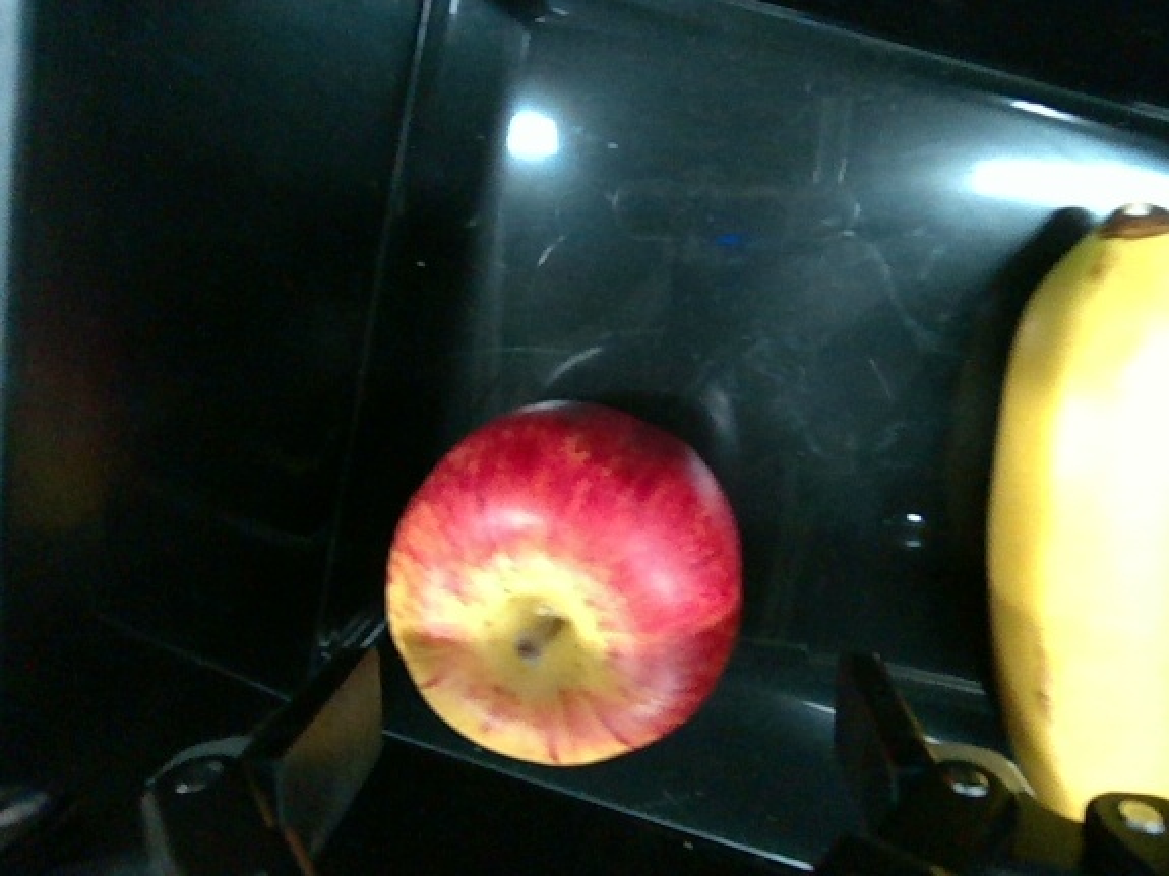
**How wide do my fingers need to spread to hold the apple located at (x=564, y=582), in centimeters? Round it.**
approx. 7 centimeters

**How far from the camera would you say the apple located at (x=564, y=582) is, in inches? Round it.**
approx. 6 inches

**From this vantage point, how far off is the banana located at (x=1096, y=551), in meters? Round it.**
approx. 0.16 meters

